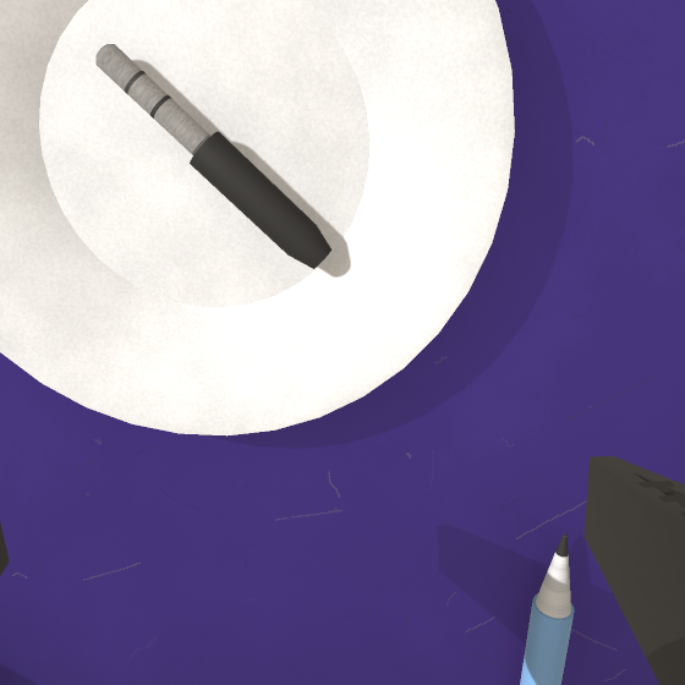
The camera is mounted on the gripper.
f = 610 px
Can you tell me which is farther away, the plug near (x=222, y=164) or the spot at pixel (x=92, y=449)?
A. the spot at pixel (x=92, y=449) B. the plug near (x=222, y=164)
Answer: A
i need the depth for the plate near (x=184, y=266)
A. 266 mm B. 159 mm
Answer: B
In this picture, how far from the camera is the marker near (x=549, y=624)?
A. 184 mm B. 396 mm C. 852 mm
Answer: A
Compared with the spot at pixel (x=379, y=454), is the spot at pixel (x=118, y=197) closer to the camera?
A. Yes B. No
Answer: A
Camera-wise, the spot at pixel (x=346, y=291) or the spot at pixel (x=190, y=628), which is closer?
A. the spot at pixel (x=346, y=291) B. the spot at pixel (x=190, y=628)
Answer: A
